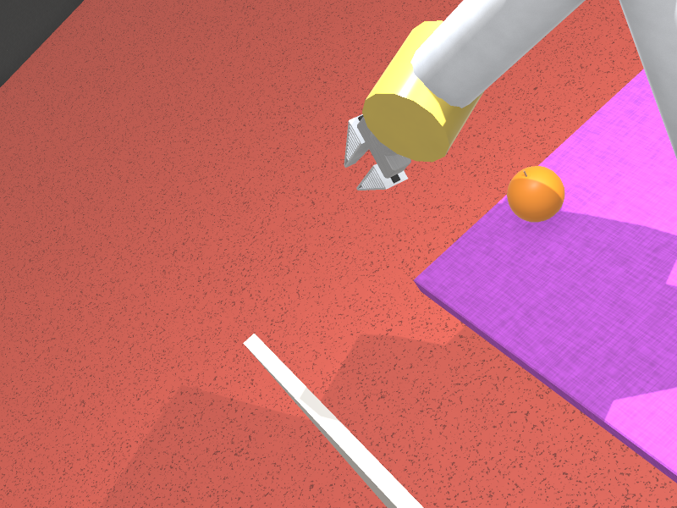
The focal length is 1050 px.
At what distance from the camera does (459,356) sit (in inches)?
87.98

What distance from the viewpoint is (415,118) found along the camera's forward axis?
104.1 cm

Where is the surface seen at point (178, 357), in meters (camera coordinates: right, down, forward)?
(-0.406, 0.264, 2.681)

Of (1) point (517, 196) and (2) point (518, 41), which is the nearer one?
(2) point (518, 41)

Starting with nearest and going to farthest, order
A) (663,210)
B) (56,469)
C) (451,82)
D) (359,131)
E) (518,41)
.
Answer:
(518,41) → (451,82) → (359,131) → (663,210) → (56,469)

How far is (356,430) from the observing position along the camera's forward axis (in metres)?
2.236

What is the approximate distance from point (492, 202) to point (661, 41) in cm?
164.4

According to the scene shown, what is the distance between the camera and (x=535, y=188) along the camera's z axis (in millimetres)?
1425

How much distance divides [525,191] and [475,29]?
0.513 metres

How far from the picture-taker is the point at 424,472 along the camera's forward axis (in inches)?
81.85

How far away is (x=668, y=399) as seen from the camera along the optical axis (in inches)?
46.92

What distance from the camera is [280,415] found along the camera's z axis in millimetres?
2373

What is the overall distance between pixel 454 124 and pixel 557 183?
1.412 feet

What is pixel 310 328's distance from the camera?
2.518 m

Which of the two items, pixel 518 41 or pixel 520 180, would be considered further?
pixel 520 180

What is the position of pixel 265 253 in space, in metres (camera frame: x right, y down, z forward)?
(-0.194, -0.001, 2.798)

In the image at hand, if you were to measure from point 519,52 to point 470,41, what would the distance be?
0.150 ft

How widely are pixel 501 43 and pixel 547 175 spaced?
0.518 meters

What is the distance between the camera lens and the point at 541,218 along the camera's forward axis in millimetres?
1443

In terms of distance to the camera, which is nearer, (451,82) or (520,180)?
(451,82)

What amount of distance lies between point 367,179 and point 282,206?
1.621 m

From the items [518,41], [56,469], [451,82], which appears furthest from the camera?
[56,469]

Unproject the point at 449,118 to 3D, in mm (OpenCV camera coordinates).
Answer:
(109, -134, 1037)
